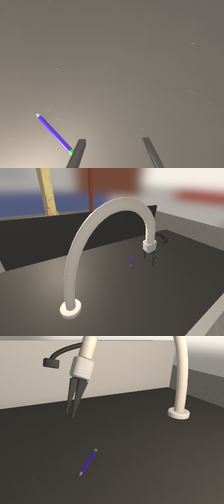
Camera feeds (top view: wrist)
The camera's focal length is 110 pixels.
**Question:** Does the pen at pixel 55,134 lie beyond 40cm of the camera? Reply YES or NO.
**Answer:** NO

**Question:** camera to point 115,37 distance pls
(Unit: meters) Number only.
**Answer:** 0.250

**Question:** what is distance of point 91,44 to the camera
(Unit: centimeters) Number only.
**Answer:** 25.9

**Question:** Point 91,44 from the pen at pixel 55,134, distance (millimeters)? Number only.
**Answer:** 212

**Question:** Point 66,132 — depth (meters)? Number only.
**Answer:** 0.231

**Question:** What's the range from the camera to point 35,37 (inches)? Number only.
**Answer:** 11.6

